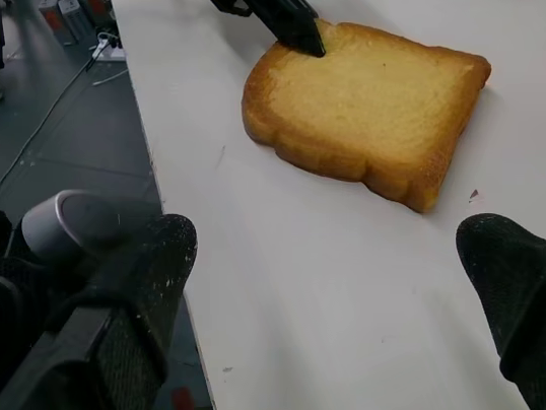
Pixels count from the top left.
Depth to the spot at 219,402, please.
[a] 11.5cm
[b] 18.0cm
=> b
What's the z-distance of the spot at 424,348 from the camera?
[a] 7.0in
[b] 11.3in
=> a
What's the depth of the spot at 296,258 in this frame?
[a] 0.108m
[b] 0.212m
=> b
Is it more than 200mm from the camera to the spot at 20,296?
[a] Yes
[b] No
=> a
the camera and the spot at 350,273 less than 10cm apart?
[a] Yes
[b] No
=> b
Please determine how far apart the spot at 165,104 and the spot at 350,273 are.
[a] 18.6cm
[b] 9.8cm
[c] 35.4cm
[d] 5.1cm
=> a
